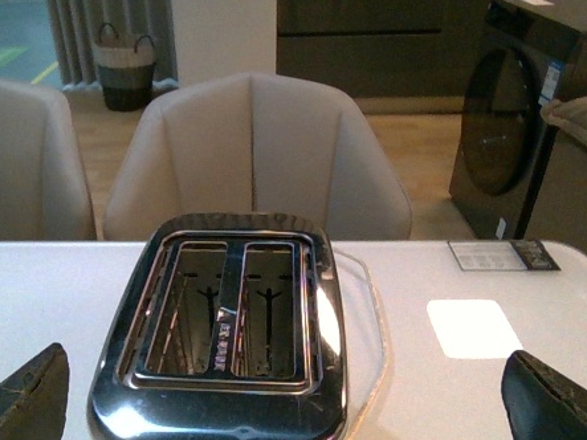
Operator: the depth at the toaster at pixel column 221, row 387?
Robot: 0.293 metres.
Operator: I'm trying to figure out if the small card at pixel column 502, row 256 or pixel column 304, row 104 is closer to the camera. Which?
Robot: The small card at pixel column 502, row 256.
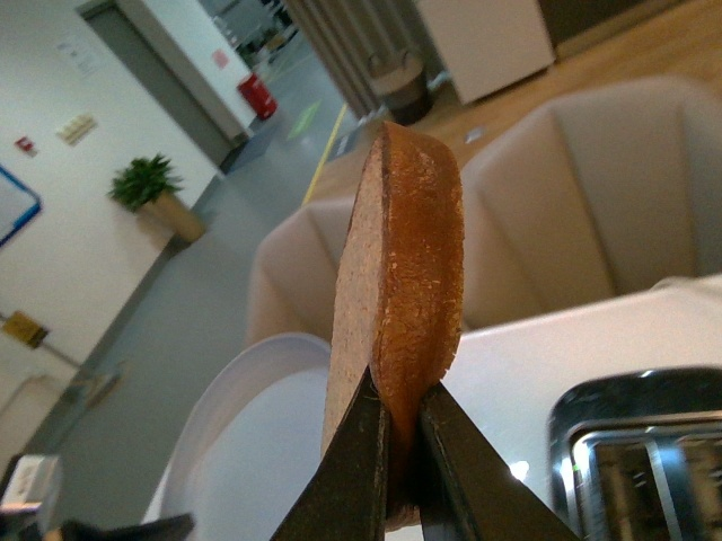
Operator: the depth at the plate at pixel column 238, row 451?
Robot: 0.347 metres.
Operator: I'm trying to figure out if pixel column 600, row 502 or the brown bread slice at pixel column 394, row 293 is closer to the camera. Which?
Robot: The brown bread slice at pixel column 394, row 293.
